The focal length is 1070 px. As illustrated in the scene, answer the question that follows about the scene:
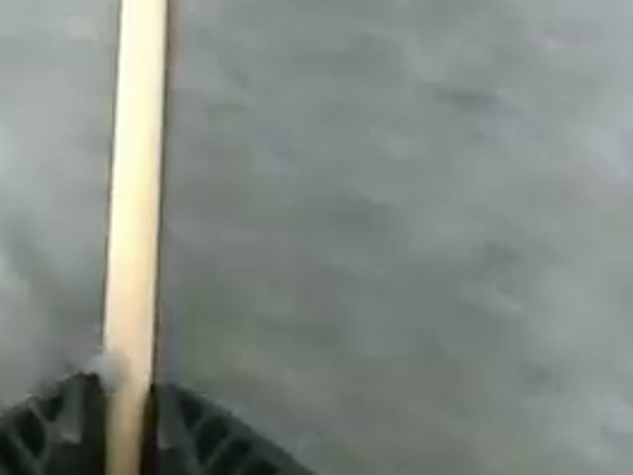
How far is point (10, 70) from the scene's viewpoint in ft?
0.465

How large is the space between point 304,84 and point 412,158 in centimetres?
1.7

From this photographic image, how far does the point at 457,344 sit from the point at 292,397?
21mm

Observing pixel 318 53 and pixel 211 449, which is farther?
pixel 318 53

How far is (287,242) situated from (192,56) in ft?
0.095

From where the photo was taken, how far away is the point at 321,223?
0.457 ft

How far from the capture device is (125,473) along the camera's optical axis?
4.96 inches

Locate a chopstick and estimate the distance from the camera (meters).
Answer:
(137, 27), 0.145 meters

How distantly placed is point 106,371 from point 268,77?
45 mm

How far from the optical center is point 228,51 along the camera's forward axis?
0.145m

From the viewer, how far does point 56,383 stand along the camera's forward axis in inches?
5.15

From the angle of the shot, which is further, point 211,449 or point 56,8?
point 56,8

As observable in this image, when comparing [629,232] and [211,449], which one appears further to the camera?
[629,232]

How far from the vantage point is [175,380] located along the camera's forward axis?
133 mm

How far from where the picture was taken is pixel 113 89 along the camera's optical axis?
0.142 m

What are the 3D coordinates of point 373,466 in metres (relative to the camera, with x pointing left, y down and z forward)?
(-0.007, 0.028, 0.132)

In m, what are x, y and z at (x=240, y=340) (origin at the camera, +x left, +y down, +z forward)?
(0.010, 0.013, 0.135)

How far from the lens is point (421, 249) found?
139mm
